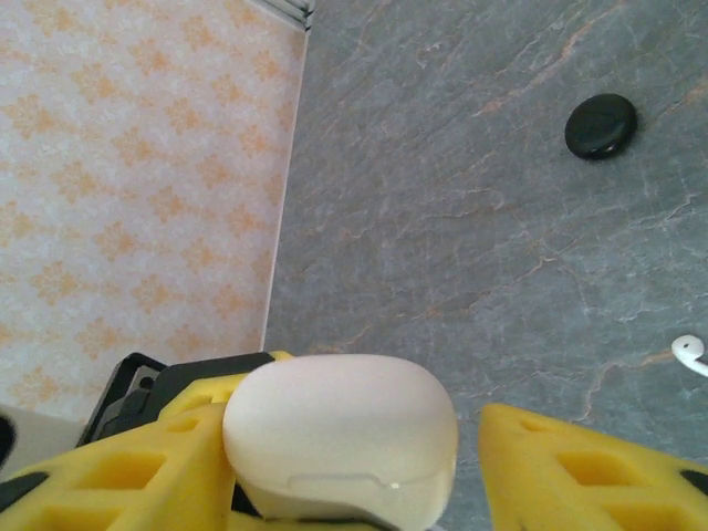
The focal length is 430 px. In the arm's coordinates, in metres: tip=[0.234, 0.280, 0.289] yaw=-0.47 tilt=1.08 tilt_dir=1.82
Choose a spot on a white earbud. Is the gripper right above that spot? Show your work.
White earbud: pixel (687, 347)
Going straight down, the gripper lands at: (360, 424)
Gap right in the picture ≈ -0.006 m, ignoring height (the point only appears right of the landing spot because of the viewpoint)
Gap up in the picture ≈ 0.029 m
Picture right, in the arm's axes = (cos(yaw), sin(yaw)) = (cos(-0.47), sin(-0.47)) = (0.892, -0.453)
Picture up, in the arm's axes = (-sin(yaw), cos(yaw)) = (0.453, 0.892)
Move = gap right · picture right + gap up · picture up = -0.006 · (0.892, -0.453) + 0.029 · (0.453, 0.892) = (0.008, 0.029) m
Target = tip + move = (0.234, 0.280) + (0.008, 0.029) = (0.242, 0.309) m
Length of the move = √(0.008² + 0.029²) = 0.030 m
Lined up (within 0.02 m)? 0.030 ≥ 0.02, so no
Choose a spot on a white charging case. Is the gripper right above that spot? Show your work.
White charging case: pixel (335, 436)
Going straight down, the gripper lands at: (360, 424)
Gap right in the picture ≈ 0.013 m, ignoring height (the point only appears left of the landing spot because of the viewpoint)
Gap up in the picture ≈ 0.000 m
Picture right, in the arm's axes = (cos(yaw), sin(yaw)) = (cos(-0.47), sin(-0.47)) = (0.892, -0.453)
Picture up, in the arm's axes = (-sin(yaw), cos(yaw)) = (0.453, 0.892)
Move = gap right · picture right + gap up · picture up = 0.013 · (0.892, -0.453) + 0.000 · (0.453, 0.892) = (0.012, -0.006) m
Target = tip + move = (0.234, 0.280) + (0.012, -0.006) = (0.246, 0.274) m
Length of the move = √(0.012² + (-0.006)²) = 0.013 m
Lined up (within 0.02 m)? 0.013 < 0.02, so yes
